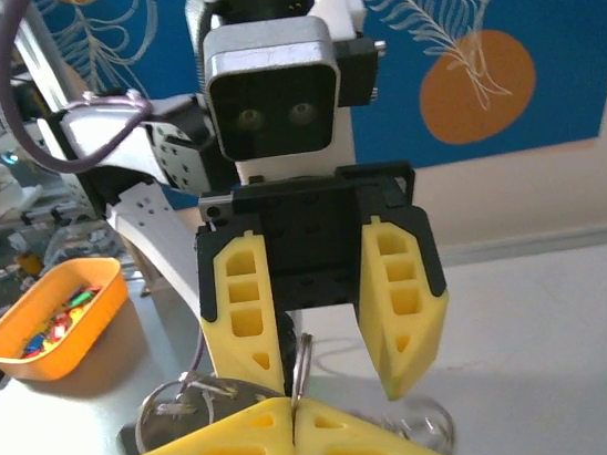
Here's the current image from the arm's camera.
Prompt: The orange bin — how long is it? Tell me briefly.
Response: Looks like 24.7 centimeters.

Prompt: Tell me the distance from the camera to the orange bin. Tell me briefly.
Response: Roughly 71.1 centimeters.

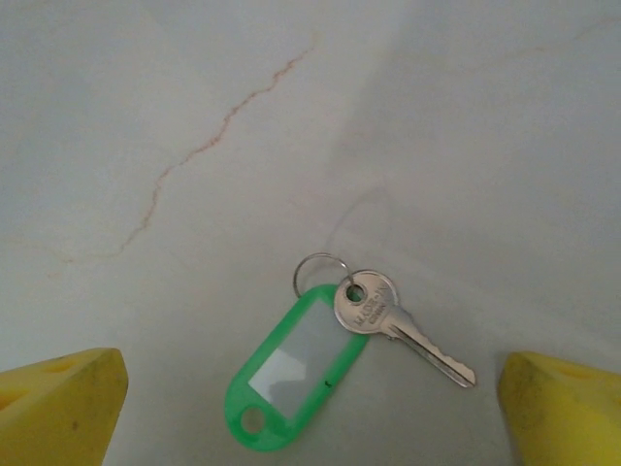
Prompt: The green tag — how long is it? Tell me briefly.
Response: Looks like 4.0 centimeters.

Prompt: Tell me the distance from the camera to the silver key. Tell me briefly.
Response: Roughly 10.6 centimeters.

